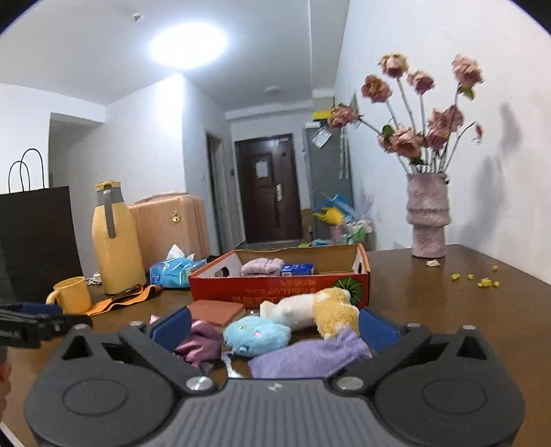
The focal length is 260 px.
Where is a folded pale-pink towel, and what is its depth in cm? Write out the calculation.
Position in the image: (262, 267)
Opposite edges: (241, 267), (283, 266)
Apparent size = sqrt((283 - 241)**2 + (267 - 266)**2) = 42 px
True size ~ 10.5 cm
Distance = focal length * true size / apparent size = 260 * 10.5 / 42 = 65.0 cm
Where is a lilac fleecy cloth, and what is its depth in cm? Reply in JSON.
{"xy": [310, 356], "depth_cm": 24.0}
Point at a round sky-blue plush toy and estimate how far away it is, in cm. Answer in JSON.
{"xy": [257, 335], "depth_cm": 30.2}
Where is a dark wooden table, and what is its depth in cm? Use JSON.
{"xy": [448, 292], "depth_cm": 40.2}
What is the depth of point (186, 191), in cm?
284.5
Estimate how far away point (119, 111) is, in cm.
269.4
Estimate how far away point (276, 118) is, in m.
4.53
